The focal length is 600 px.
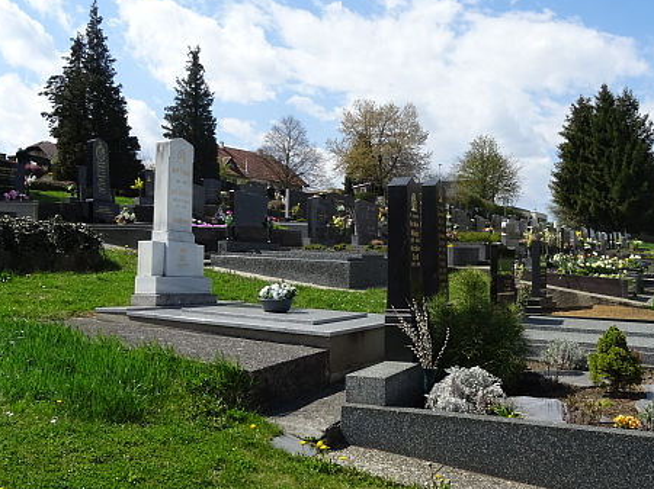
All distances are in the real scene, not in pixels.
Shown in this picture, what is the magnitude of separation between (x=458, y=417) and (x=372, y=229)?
17.9 metres

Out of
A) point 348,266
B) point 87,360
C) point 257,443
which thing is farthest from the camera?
point 348,266

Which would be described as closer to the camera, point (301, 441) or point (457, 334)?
point (301, 441)

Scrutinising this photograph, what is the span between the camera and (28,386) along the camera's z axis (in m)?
4.85

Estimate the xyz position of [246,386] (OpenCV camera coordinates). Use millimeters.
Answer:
(-722, 1287, 5453)

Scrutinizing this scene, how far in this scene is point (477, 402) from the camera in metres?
4.93

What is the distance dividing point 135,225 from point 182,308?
11.1m

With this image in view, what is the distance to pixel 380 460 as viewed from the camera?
460cm

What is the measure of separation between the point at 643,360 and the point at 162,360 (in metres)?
5.85

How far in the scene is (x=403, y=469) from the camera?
4419 mm

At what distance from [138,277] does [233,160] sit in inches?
2381

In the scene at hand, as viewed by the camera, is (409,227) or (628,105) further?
(628,105)

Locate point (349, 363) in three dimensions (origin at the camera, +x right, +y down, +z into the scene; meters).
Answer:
(0.29, 1.49, 7.43)

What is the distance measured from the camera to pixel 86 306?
1015 cm

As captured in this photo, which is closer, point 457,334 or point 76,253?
point 457,334

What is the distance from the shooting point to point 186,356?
6.05 m

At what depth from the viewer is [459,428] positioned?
4.49m

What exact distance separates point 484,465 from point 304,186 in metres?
62.6

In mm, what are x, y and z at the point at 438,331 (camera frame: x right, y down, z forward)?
(1166, 914, 6182)

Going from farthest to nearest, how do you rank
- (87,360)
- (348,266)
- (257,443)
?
(348,266) → (87,360) → (257,443)

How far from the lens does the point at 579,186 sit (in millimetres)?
43447

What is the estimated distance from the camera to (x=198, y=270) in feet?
37.5

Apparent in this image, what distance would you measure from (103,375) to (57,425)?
83cm
